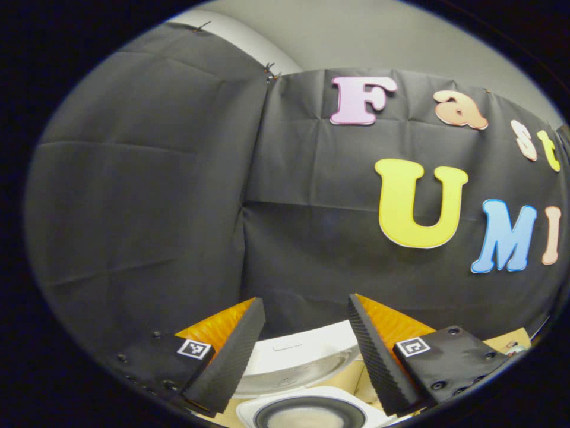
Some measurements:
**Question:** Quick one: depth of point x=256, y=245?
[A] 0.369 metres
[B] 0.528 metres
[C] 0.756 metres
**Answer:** [C]

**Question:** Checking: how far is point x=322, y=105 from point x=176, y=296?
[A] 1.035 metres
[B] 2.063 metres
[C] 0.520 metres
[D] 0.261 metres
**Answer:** [A]

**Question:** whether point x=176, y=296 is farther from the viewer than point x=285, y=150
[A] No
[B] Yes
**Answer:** [A]

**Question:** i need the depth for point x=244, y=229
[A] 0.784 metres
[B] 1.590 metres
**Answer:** [A]

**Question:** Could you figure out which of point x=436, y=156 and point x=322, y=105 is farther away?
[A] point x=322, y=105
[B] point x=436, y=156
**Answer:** [A]

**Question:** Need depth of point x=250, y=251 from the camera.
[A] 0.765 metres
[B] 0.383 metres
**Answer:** [A]

